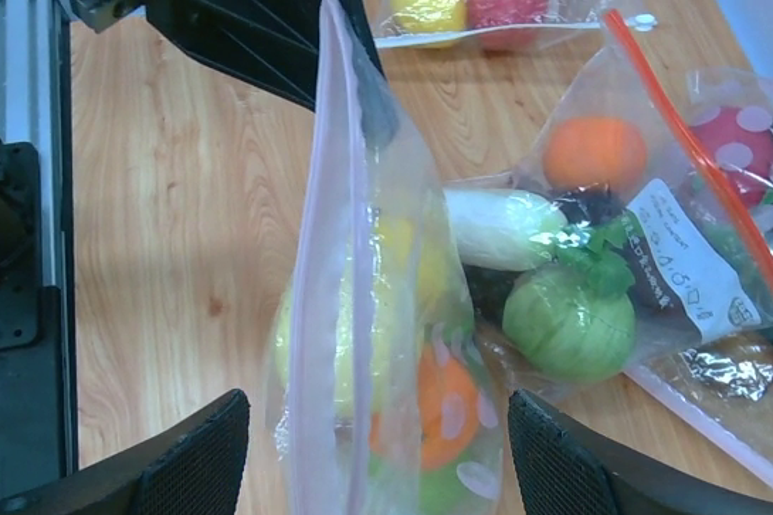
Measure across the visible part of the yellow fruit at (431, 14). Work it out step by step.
Real span ≈ 6.9 cm
Opposite edges: (393, 14), (465, 14)
Span in the image = 465 - 393 = 72 px
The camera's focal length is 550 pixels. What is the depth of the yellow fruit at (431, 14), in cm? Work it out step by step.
Distance from the camera = focal length · real span / span in the image = 550 · 6.9 / 72 = 52.7 cm
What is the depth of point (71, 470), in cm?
41.6
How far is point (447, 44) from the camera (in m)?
0.525
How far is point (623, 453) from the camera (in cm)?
10.1
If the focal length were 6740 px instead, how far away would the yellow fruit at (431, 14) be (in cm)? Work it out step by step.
Distance from the camera = focal length · real span / span in the image = 6740 · 6.9 / 72 = 645.9 cm
